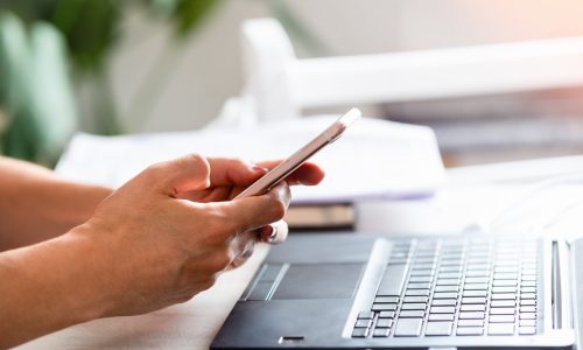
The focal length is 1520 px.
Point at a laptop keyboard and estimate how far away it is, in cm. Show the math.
Location: (455, 291)
Edge pixels: (359, 314), (536, 277)
Apparent span = sqrt((536 - 359)**2 + (314 - 277)**2) = 181 px
True span ~ 14.0 cm
Distance = focal length * true span / apparent span = 1520 * 14.0 / 181 = 117.6 cm
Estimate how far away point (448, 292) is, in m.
1.171
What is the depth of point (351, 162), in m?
1.589
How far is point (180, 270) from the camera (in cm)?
109.6
